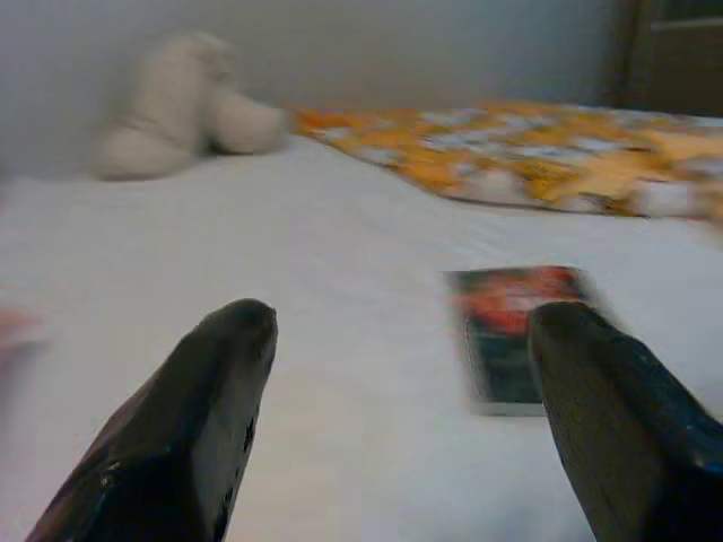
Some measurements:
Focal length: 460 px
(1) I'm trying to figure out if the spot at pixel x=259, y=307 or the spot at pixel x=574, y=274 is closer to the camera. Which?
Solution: The spot at pixel x=259, y=307
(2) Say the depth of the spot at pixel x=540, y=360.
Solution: 9.9 centimetres
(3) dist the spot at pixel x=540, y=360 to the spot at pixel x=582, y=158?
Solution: 76.9 centimetres
